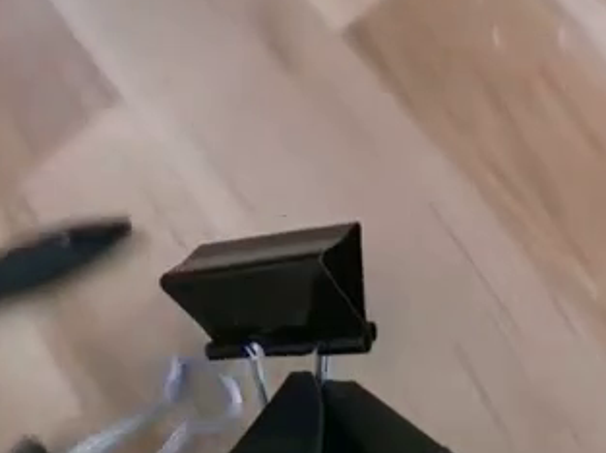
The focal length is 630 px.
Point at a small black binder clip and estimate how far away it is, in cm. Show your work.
Location: (266, 289)
Edge pixels: (188, 311), (363, 286)
Span in the image = √((363 - 188)² + (311 - 286)²) = 177 px
True span ≈ 3.0 cm
Depth = focal length × true span / span in the image = 630 × 3.0 / 177 = 10.7 cm
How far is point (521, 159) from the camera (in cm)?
12.0
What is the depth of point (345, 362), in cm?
12.0
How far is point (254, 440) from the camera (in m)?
0.078
